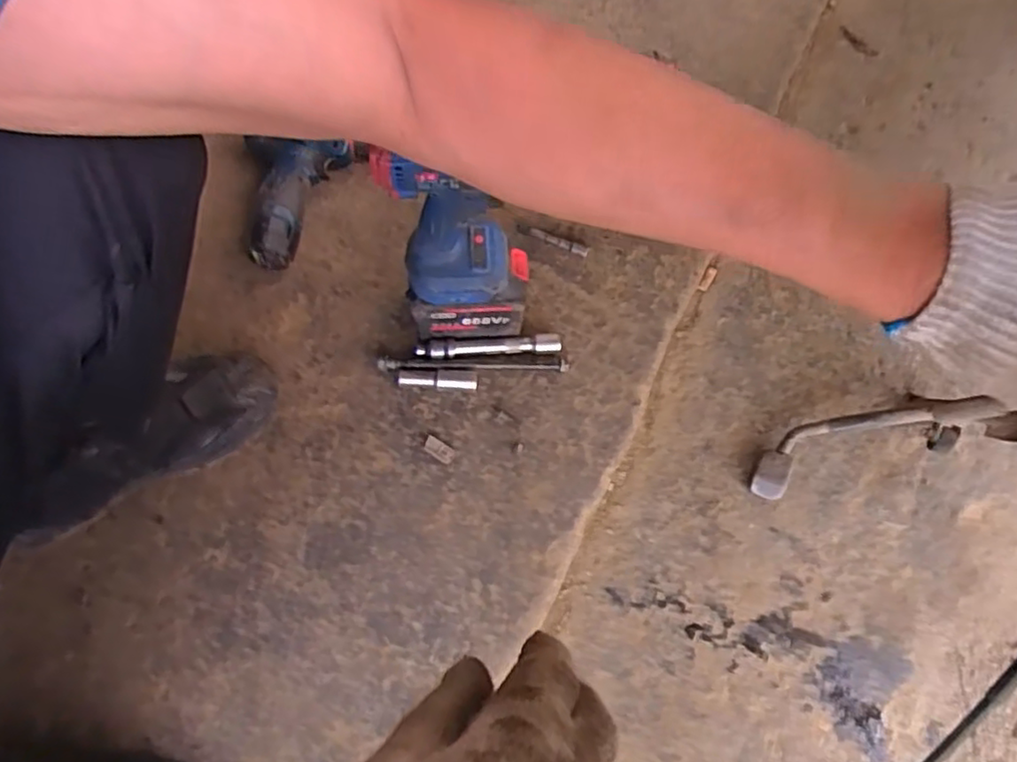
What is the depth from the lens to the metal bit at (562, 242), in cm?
70.5
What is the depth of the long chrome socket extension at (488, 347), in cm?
66.3
